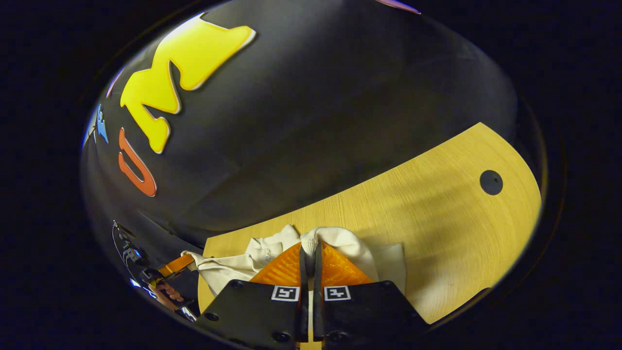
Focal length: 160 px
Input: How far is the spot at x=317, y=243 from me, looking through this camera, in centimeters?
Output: 13.2 cm
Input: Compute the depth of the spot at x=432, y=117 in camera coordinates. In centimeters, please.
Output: 20.1 cm
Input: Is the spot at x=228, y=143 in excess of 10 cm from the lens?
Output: yes
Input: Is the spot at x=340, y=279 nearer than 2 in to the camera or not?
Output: no
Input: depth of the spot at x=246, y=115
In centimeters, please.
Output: 20.6 cm
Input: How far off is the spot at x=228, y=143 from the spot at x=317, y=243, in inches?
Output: 9.2 in
